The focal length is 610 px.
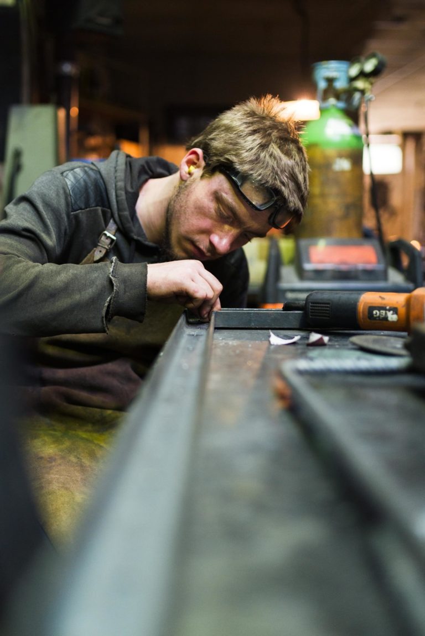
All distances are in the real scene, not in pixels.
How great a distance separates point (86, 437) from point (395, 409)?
3.47 feet

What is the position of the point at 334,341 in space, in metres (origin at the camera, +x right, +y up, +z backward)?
(0.21, -0.04, -1.02)

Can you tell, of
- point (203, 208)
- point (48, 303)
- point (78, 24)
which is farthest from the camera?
point (78, 24)

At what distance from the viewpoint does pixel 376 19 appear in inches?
240

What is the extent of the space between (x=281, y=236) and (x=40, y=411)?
87.5 inches

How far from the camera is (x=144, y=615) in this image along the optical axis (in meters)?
0.27

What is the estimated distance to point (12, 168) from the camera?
3129 millimetres

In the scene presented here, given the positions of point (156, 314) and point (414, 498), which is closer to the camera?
point (414, 498)

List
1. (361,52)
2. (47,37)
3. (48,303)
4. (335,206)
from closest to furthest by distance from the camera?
(48,303)
(335,206)
(47,37)
(361,52)

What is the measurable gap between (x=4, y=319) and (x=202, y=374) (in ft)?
2.29

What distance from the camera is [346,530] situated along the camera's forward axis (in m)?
0.35

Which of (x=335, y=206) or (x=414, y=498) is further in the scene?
(x=335, y=206)

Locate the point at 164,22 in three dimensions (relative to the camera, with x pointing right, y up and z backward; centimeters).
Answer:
(-50, 308, -630)

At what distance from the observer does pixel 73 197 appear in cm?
149

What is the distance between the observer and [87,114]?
20.2 feet

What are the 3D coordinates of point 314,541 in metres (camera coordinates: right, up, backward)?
(0.06, -0.13, -0.34)

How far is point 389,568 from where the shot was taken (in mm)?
323

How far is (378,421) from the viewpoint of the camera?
0.52m

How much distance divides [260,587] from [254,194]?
1.21 meters

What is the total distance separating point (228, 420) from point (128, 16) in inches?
255

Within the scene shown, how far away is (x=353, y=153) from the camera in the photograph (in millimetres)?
2605

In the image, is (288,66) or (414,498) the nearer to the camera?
(414,498)

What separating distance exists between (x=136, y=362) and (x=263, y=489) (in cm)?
128
